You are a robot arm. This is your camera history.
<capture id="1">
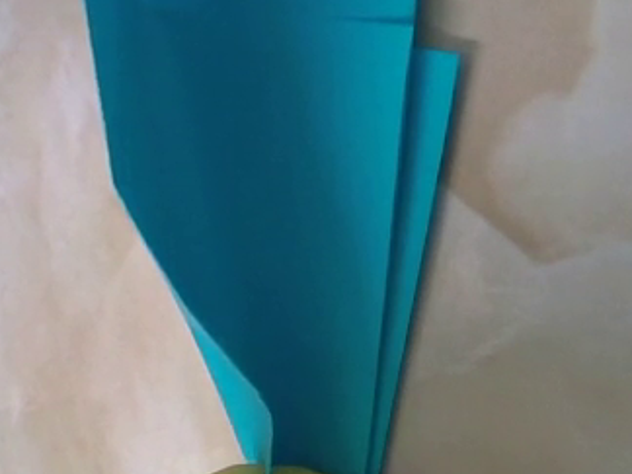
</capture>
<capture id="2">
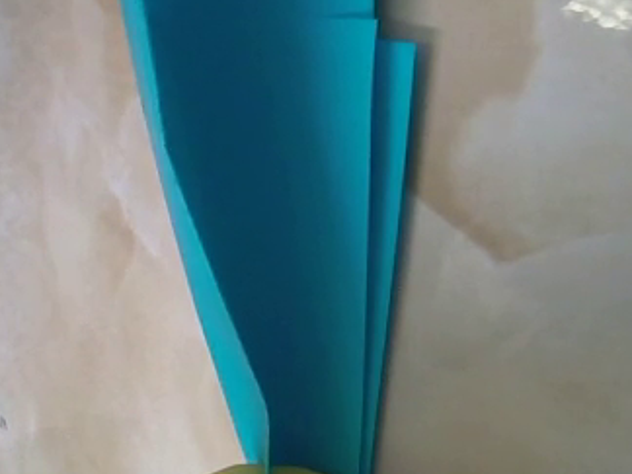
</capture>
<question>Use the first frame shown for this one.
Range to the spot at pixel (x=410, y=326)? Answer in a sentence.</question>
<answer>The camera sees the spot at pixel (x=410, y=326) at a depth of 8.3 cm.</answer>
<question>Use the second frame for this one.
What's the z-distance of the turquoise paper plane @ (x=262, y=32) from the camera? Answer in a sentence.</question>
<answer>Looking through the camera, the turquoise paper plane @ (x=262, y=32) is about 8.0 cm away.</answer>
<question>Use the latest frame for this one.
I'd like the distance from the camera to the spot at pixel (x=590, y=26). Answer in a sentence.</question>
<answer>The estimated depth of the spot at pixel (x=590, y=26) from the camera is 6.5 cm.</answer>
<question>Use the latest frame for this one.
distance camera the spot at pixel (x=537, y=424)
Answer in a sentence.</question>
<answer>From the lens, the spot at pixel (x=537, y=424) is about 7.3 cm away.</answer>
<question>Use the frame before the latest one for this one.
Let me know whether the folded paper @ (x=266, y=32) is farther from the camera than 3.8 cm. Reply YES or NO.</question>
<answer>YES.</answer>
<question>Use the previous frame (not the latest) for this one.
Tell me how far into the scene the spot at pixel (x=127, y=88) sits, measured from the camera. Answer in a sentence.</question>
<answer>The spot at pixel (x=127, y=88) appears at a camera distance of 10.0 cm.</answer>
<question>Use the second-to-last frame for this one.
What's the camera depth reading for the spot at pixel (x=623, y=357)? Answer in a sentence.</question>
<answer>The spot at pixel (x=623, y=357) appears at a camera distance of 6.8 cm.</answer>
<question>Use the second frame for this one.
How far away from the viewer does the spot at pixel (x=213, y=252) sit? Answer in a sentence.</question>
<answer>The spot at pixel (x=213, y=252) has a depth from the camera of 8.7 cm.</answer>
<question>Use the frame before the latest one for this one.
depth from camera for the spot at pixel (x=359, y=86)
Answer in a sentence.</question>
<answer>Measured from the camera, the spot at pixel (x=359, y=86) is 7.9 cm away.</answer>
